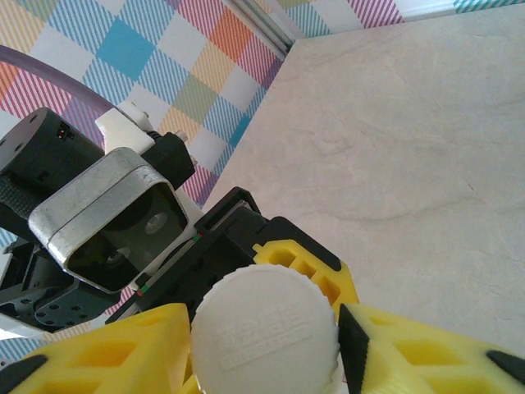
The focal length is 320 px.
Need depth of the white cap from the camera. Roughly is fine. Reply in plain English.

The picture puts the white cap at a depth of 84 mm.

